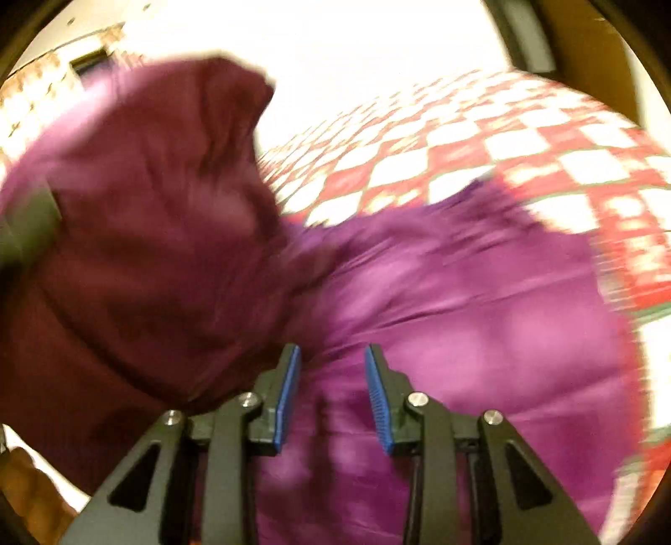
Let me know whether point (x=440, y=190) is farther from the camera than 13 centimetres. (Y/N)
Y

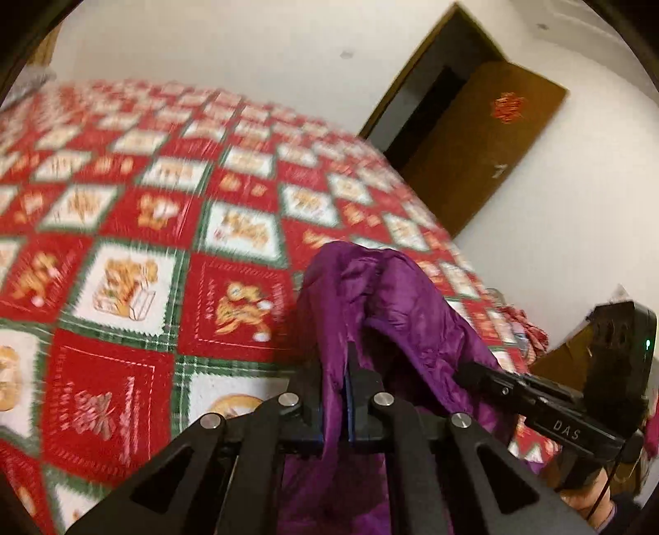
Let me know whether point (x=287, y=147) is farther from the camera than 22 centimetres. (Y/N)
Y

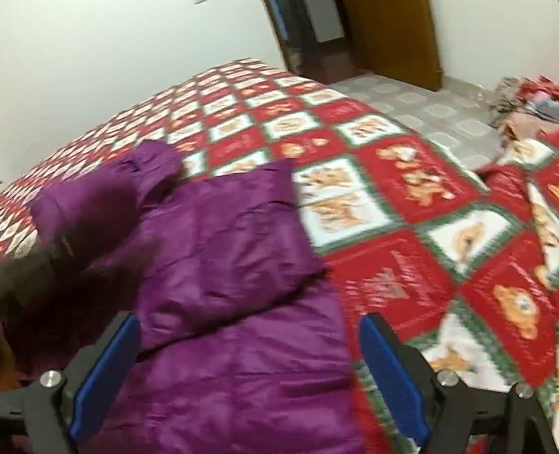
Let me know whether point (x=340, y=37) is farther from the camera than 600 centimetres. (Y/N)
N

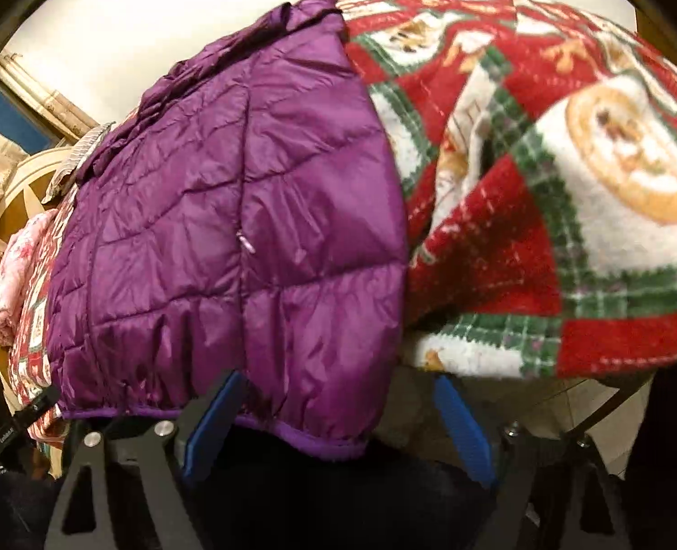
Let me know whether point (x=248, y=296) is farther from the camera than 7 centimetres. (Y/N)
Y

